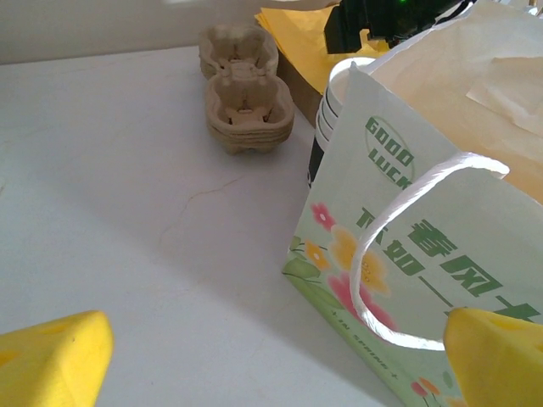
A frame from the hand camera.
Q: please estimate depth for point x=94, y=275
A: Point x=94, y=275 sits about 33.5 cm away.
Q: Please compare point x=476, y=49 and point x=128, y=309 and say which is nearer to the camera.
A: Point x=476, y=49 is closest.
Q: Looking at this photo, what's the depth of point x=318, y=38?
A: Around 51.6 cm.
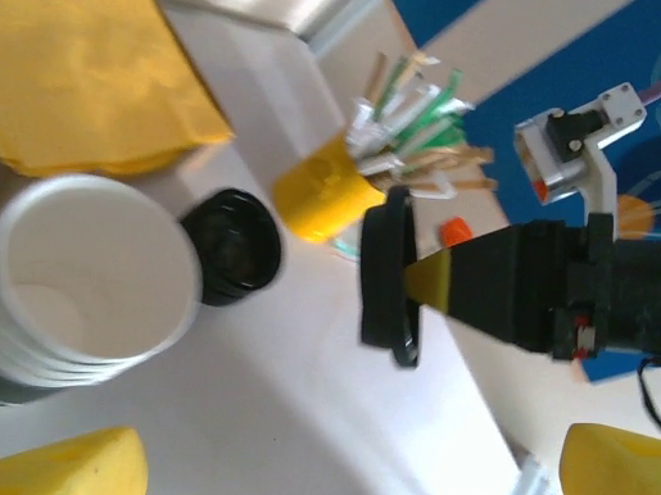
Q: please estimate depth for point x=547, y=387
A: Point x=547, y=387 sits about 70.2 cm away.
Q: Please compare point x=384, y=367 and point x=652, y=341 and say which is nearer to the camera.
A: Point x=652, y=341 is closest.
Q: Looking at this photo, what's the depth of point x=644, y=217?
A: Around 60.1 cm.
